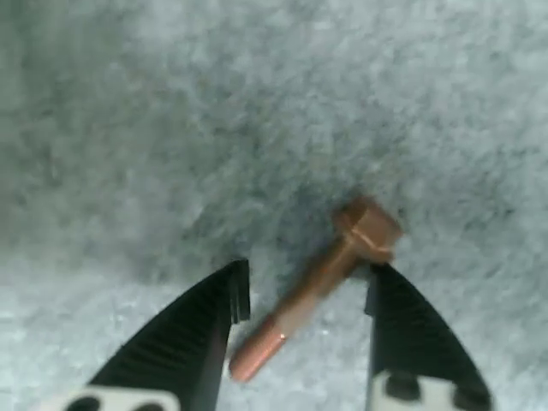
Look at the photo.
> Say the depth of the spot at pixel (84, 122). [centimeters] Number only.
10.0
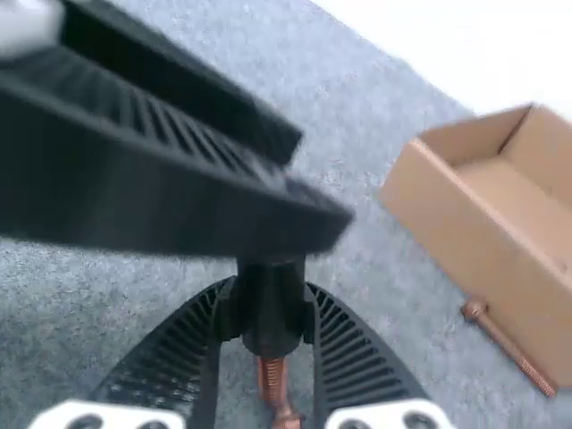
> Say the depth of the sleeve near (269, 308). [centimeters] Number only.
10.8
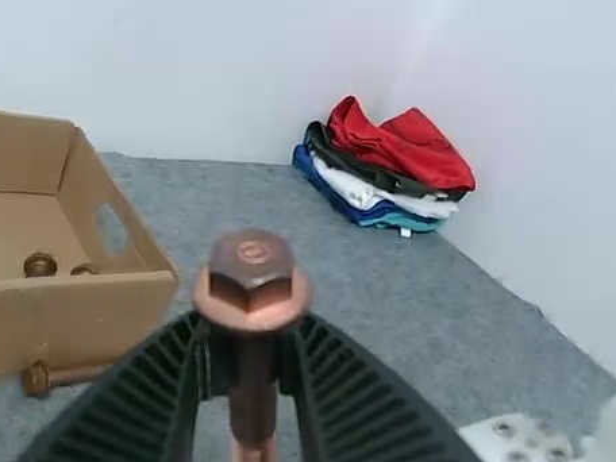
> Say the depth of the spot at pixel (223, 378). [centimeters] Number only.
12.4
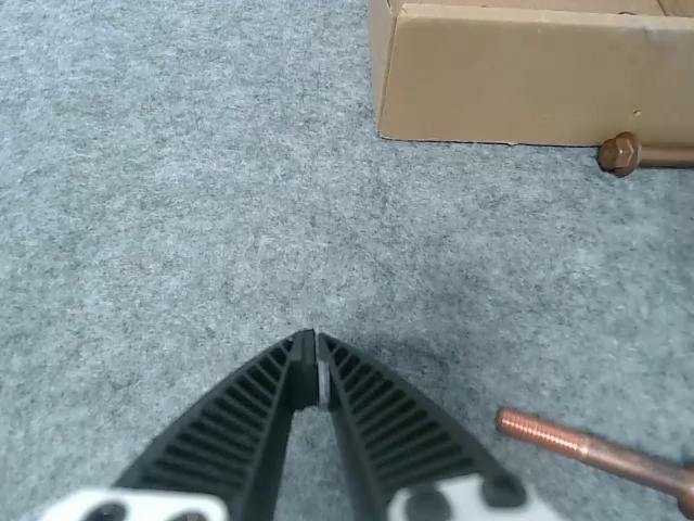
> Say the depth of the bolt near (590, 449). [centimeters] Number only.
16.7
